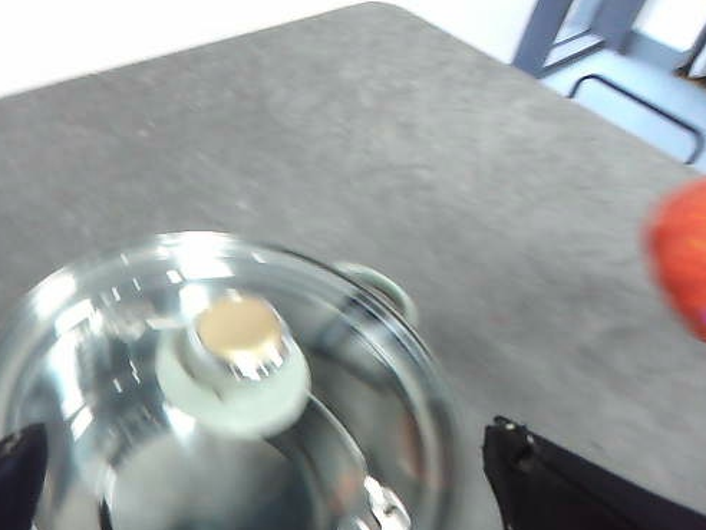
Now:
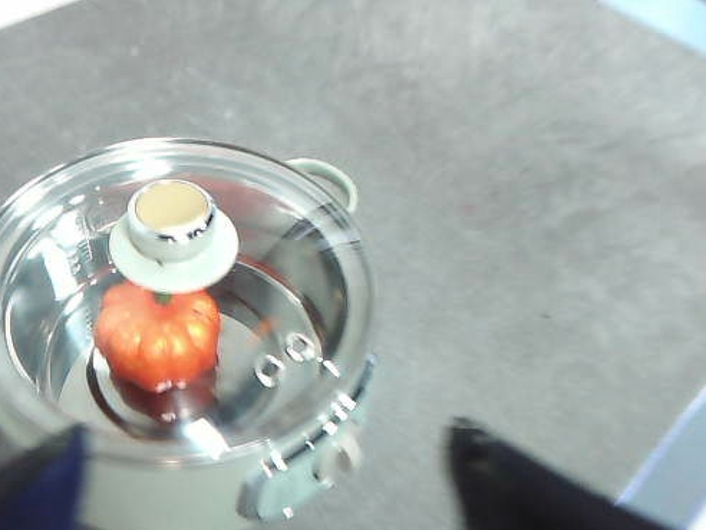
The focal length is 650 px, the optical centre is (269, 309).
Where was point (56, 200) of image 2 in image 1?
[87, 298]
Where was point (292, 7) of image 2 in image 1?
[302, 101]
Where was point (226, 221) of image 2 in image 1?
[294, 349]
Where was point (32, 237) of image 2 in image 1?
[53, 341]
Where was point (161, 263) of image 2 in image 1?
[221, 397]
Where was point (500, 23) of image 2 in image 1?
[507, 131]
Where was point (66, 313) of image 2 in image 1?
[73, 434]
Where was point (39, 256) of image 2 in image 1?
[58, 368]
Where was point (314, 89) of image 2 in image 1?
[330, 185]
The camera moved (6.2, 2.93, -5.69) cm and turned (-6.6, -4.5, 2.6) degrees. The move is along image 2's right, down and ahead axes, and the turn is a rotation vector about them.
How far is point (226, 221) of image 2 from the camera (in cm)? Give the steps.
In image 1: (294, 349)
Lens distortion: small
Without the rotation = (294, 349) rotated by (6.6, 4.5, -2.6) degrees = (346, 272)
Parallax in x = 346 - 226 = 120 px
Pixels from centre = 346 - 269 = 77 px
Depth = (focal length × move right - pixels from centre × move ahead) / parallax = (650 × 6.2 - 77 × (-5.69)) / 120 = (4030 - (-438.13)) / 120 = 4468.13 / 120 = 37.2 cm
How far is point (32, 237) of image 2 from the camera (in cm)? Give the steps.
In image 1: (53, 341)
Lens distortion: small
Without the rotation = (53, 341) rotated by (6.6, 4.5, -2.6) degrees = (108, 275)
Parallax in x = 108 - 32 = 76 px
Pixels from centre = 108 - 269 = -161 px
Depth = (focal length × move right - pixels from centre × move ahead) / parallax = (650 × 6.2 - (-161) × (-5.69)) / 76 = (4030 - 916.09) / 76 = 3113.91 / 76 = 41.0 cm
